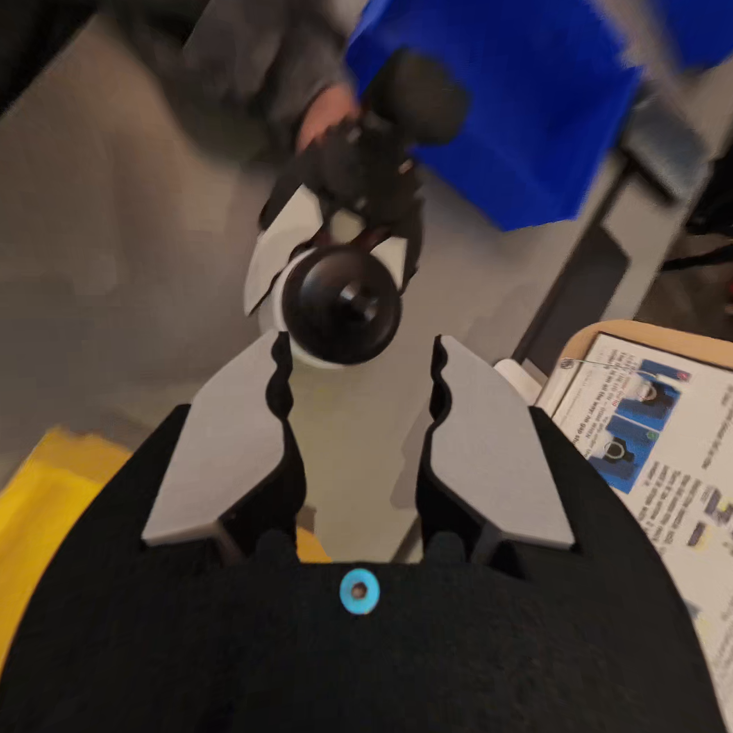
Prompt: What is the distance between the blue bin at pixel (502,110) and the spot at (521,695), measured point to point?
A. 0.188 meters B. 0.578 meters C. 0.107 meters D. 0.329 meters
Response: B.

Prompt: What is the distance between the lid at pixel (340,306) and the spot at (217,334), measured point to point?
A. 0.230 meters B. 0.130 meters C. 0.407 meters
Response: A.

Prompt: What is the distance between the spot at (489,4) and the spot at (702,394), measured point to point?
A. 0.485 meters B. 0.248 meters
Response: A.

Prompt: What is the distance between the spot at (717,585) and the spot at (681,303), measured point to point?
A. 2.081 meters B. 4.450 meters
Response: A.

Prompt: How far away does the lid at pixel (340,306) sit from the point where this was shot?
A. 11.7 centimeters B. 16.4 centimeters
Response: B.

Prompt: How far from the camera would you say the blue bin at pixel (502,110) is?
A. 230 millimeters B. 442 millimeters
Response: B.

